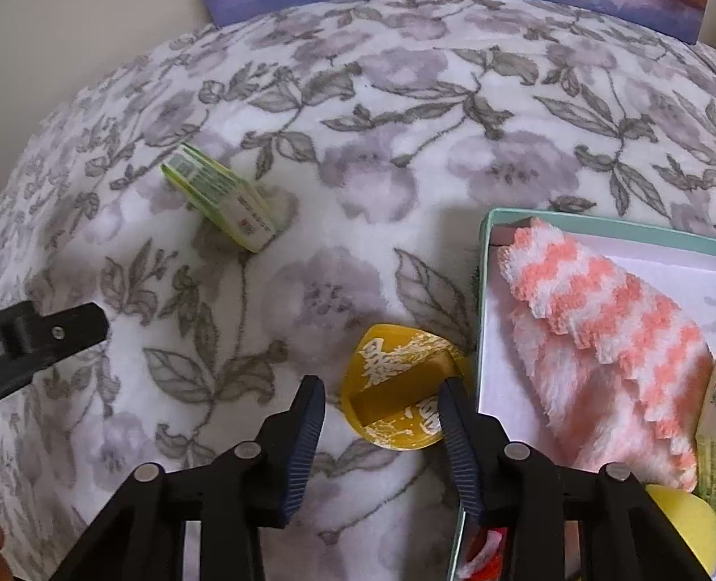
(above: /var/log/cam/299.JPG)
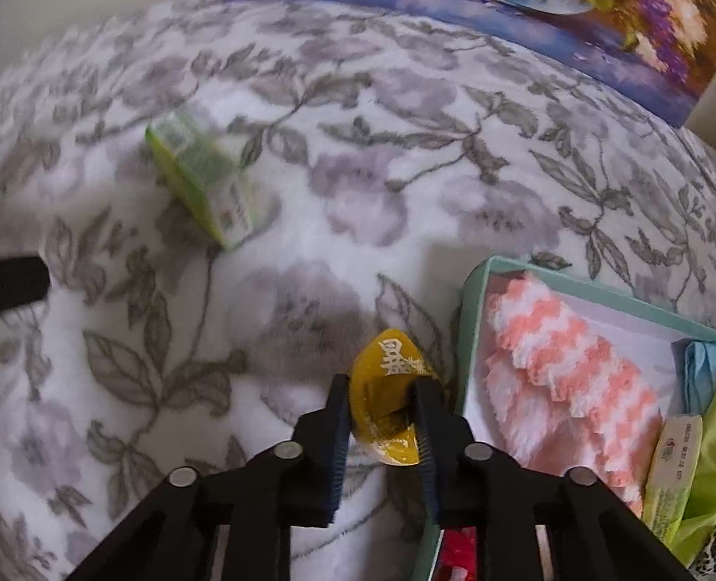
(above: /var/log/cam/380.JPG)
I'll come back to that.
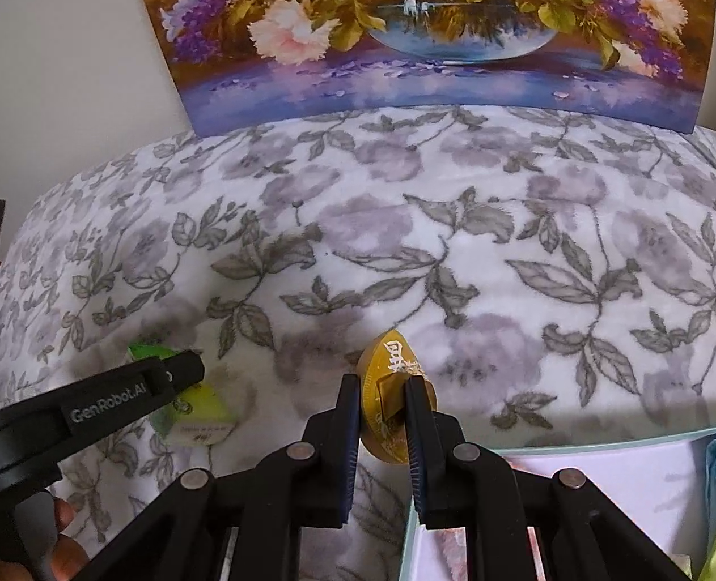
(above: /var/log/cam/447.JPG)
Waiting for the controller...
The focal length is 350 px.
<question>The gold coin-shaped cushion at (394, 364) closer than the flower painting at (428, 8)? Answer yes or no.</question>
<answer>yes</answer>
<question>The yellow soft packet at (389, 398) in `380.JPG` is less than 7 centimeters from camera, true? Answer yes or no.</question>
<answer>no</answer>
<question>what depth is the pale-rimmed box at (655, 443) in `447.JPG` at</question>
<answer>11.5 centimeters</answer>
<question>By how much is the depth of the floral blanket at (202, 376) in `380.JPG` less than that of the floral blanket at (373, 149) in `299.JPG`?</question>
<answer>5.1 centimeters</answer>
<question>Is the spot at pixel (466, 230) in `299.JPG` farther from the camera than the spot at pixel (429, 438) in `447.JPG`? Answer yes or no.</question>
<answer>yes</answer>
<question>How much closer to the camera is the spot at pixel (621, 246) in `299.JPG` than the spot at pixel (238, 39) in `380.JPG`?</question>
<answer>10.8 centimeters</answer>
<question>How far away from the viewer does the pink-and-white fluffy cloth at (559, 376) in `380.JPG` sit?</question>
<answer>12.0 centimeters</answer>
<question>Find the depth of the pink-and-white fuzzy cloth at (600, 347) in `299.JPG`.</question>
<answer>10.3 centimeters</answer>
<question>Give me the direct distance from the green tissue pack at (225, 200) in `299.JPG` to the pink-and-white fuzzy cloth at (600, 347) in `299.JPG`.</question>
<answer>16.3 centimeters</answer>
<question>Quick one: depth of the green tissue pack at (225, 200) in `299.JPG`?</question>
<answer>14.4 centimeters</answer>
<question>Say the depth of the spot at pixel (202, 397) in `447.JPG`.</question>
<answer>17.6 centimeters</answer>
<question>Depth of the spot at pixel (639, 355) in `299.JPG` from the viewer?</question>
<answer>9.7 centimeters</answer>
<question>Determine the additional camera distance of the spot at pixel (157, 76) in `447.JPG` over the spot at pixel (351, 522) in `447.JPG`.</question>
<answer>20.1 centimeters</answer>
